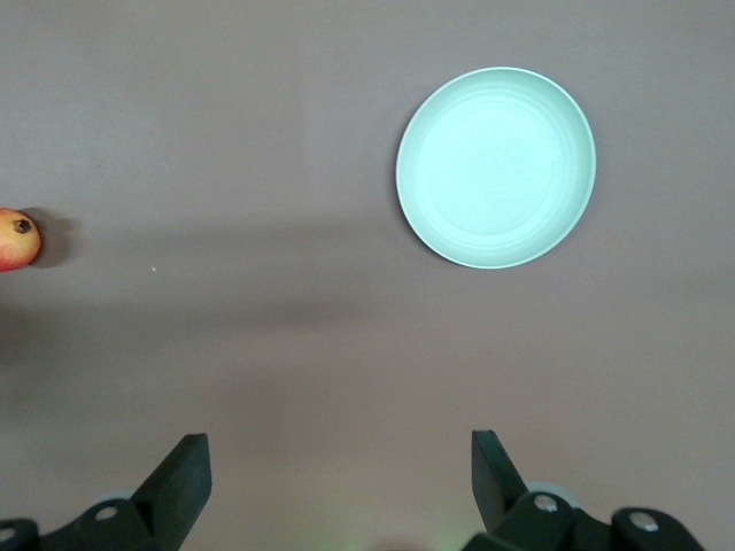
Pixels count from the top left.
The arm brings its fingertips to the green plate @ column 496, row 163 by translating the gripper 163 millimeters to the right, 151 millimeters up and 377 millimeters forward.
